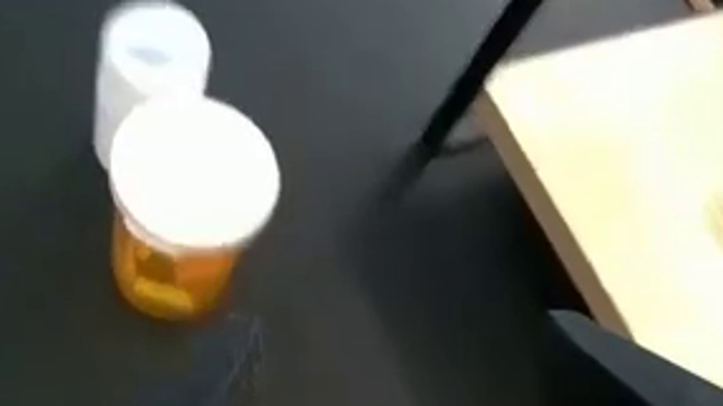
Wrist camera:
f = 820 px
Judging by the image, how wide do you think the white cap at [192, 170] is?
about 4.4 centimeters
